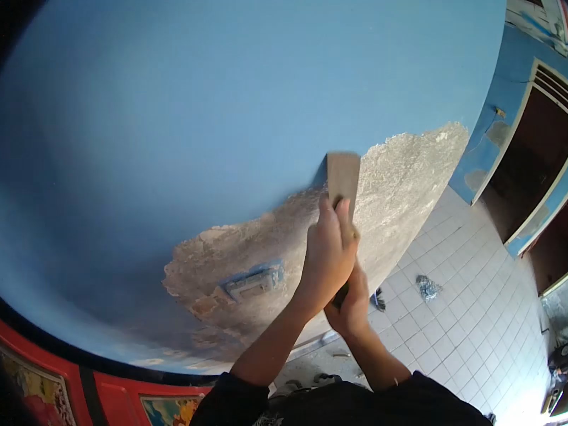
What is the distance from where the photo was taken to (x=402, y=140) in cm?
26.2

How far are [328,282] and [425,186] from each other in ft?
1.070

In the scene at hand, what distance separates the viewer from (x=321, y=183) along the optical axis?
0.262 metres

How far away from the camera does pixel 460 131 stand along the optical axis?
30.0 cm

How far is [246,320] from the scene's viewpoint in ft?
1.671

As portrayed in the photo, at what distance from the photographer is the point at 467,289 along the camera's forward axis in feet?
5.357

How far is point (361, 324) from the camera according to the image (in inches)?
9.57

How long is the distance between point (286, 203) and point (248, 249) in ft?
0.289

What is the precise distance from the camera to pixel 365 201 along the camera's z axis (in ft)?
1.096

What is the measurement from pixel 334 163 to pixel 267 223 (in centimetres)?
11.0

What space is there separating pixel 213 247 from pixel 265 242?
0.242 ft

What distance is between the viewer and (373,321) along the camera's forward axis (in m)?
1.609

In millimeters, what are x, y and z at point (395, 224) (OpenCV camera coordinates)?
(258, 27, 461)

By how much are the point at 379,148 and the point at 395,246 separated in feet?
1.383

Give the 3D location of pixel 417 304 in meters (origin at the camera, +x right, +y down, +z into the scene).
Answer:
(1.196, 0.841, 1.604)

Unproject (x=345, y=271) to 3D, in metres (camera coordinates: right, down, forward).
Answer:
(0.066, 0.064, 0.226)

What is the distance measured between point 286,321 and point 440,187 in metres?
0.461

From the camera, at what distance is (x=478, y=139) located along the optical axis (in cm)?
198.2
